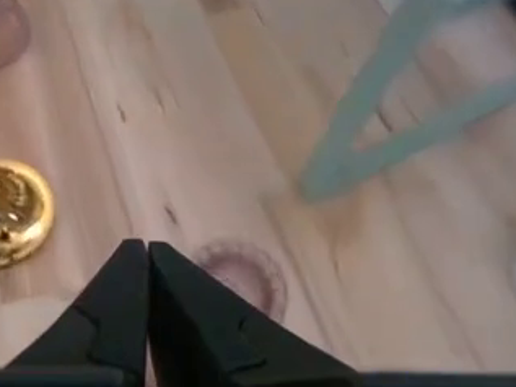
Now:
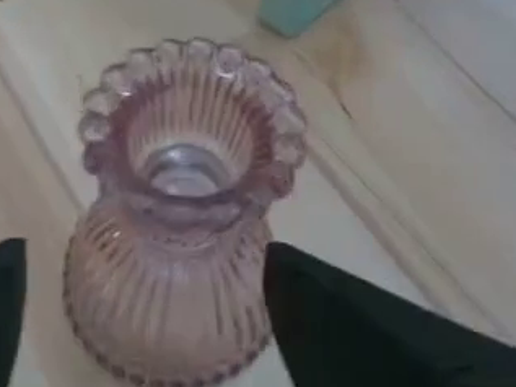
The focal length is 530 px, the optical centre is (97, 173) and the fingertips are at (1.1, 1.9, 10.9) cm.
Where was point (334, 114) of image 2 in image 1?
[328, 270]
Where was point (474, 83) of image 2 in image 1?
[426, 272]
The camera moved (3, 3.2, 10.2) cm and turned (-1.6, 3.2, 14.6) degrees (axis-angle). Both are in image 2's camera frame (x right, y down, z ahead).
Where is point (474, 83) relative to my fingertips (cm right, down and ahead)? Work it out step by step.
In image 1: (426, 272)
Lens distortion: small
Without the rotation = (426, 272) rotated by (1.6, -3.2, -14.6) degrees = (398, 175)
Shift in y = 175 - 83 = 92 px
Pixels from centre = 175 - 173 = 2 px
Depth = (focal length * move down - pixels from centre * move ahead) / shift = (530 * 3.2 - 2 * 10.2) / 92 = (1696 - 20.4) / 92 = 1675.6 / 92 = 18.2 cm
Right of the camera ~ 13.1 cm
Down from the camera ~ -3.1 cm
From the fingertips = (right, down, depth) - fingertips = (13.1, -3.1, 18.2) - (1.1, 1.9, 10.9) = (12.0, -5.0, 7.3) cm
Would closing now pinch that exact spot? no
